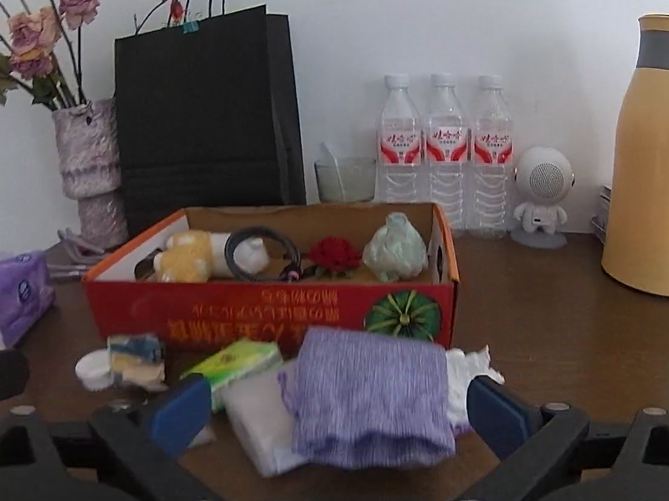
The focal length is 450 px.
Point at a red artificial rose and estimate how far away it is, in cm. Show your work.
Location: (333, 254)
Edge pixels: (315, 244), (357, 265)
Size in pixels = √((357 - 315)² + (265 - 244)²) = 47 px
Real size ≈ 5.5 cm
Distance from the camera = focal length × real size / size in pixels = 450 × 5.5 / 47 = 52.7 cm
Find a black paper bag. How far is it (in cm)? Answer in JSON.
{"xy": [205, 100], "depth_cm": 53.9}
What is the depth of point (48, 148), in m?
0.73
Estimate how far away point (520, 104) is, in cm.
57.1
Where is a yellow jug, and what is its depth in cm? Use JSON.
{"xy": [667, 166], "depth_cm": 37.0}
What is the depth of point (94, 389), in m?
0.33
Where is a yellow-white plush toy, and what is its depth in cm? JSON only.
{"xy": [192, 256], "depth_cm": 47.3}
